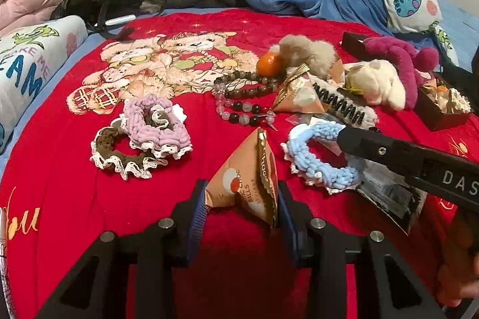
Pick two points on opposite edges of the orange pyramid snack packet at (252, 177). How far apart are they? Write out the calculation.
Real size ≈ 3.9 cm
Edge pixels: (212, 177), (277, 177)
Size in the image = 277 − 212 = 65 px
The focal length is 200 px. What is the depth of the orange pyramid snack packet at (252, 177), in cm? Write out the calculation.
Depth = focal length × real size / size in the image = 200 × 3.9 / 65 = 12.0 cm
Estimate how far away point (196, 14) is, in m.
0.526
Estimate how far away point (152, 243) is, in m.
0.063
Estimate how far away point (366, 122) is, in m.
0.179
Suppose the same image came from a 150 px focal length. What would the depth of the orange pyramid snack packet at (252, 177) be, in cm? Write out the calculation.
Depth = focal length × real size / size in the image = 150 × 3.9 / 65 = 9.0 cm
